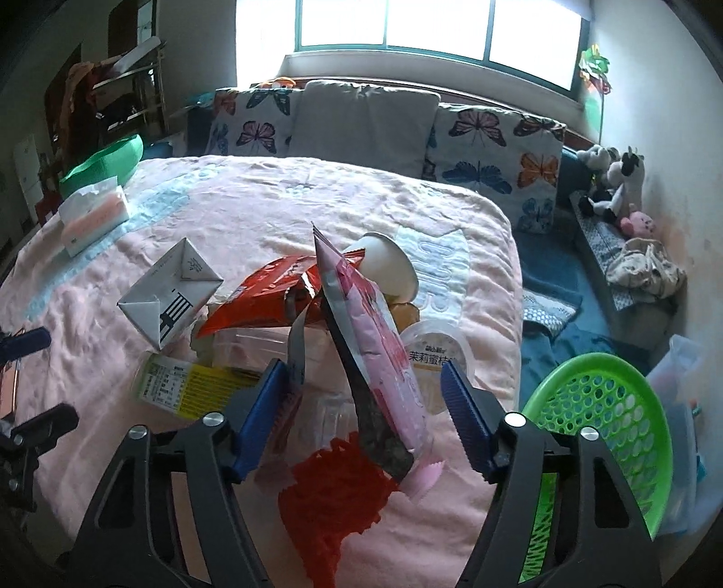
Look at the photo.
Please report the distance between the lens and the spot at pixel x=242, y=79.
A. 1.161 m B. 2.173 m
A
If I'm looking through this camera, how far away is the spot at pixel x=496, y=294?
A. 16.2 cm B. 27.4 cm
B
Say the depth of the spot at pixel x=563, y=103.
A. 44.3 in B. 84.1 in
A
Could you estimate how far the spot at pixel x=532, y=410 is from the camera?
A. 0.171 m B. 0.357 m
A
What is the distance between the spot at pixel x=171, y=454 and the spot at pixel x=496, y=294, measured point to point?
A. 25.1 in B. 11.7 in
B
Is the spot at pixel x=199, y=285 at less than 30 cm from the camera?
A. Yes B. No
A
